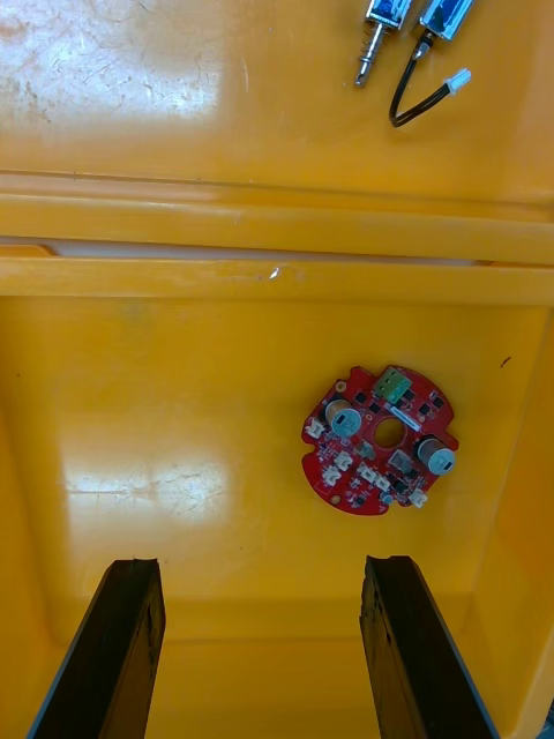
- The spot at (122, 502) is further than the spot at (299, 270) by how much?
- Approximately 112 millimeters
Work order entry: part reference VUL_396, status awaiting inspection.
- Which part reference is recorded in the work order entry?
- VUL_396
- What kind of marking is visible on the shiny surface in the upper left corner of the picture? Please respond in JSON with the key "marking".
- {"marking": "scratches"}
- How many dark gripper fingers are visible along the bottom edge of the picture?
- There are two dark gripper fingers visible.
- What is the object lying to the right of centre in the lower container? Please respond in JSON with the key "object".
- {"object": "circuit board"}
